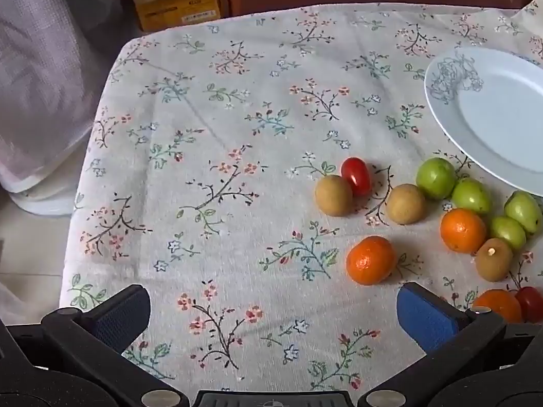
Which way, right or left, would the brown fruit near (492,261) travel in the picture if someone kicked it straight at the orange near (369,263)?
left
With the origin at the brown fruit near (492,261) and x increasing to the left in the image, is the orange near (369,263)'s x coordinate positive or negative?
positive
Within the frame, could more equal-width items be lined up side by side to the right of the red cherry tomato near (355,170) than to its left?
no
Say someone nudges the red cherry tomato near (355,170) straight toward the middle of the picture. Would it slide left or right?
left
